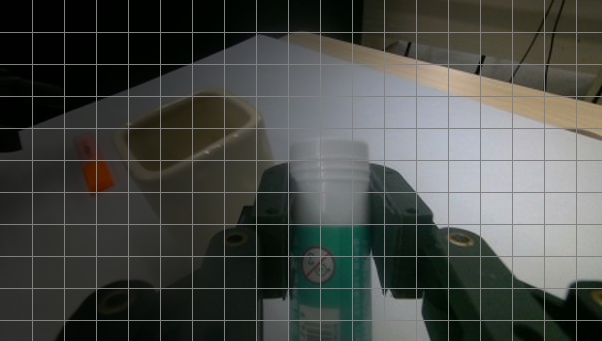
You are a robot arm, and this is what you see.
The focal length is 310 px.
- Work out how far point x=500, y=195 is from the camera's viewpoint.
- approximately 0.250 metres
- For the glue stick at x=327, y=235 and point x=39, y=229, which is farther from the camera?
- point x=39, y=229
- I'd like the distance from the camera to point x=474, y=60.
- approximately 1.801 metres
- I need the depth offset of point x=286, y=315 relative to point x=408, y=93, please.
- approximately -0.184 metres
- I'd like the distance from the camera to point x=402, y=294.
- approximately 0.075 metres
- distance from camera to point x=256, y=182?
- approximately 0.197 metres
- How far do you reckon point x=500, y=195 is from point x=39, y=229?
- approximately 0.421 metres
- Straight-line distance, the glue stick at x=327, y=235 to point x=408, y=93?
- approximately 0.348 metres
